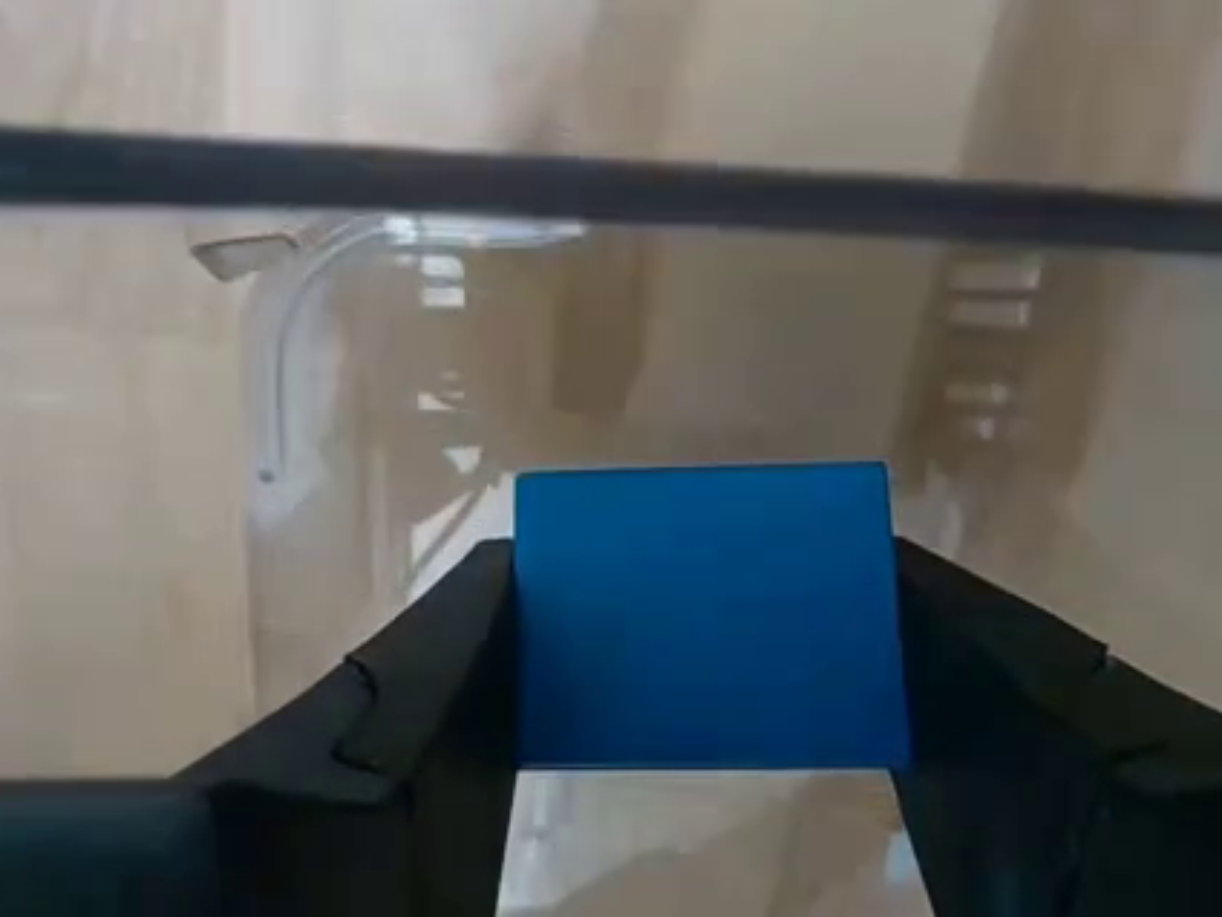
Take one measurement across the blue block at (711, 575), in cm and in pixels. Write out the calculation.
Physical size ≈ 2.9 cm
Edge pixels: (709, 469), (715, 769)
Size in pixels = √((715 - 709)² + (769 - 469)²) = 300 px
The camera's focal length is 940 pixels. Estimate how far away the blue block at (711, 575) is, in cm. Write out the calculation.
Distance from the camera = focal length × physical size / size in pixels = 940 × 2.9 / 300 = 9.1 cm
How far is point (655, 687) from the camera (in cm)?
9.0
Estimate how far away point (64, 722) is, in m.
0.156
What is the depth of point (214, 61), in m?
0.119
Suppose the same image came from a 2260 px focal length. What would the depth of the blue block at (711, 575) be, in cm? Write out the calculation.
Distance from the camera = focal length × physical size / size in pixels = 2260 × 2.9 / 300 = 21.8 cm
